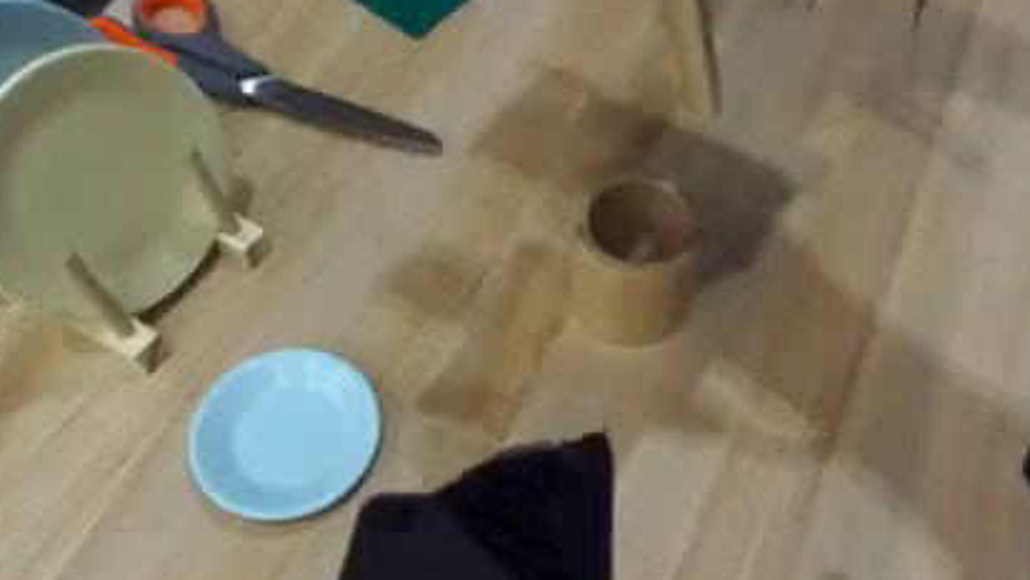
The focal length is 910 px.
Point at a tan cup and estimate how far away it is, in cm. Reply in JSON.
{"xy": [631, 283], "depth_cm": 38.0}
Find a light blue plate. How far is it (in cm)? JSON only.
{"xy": [286, 428], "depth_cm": 39.3}
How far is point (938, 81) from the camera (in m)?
0.512
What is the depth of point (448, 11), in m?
0.514
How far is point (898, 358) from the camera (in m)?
0.429
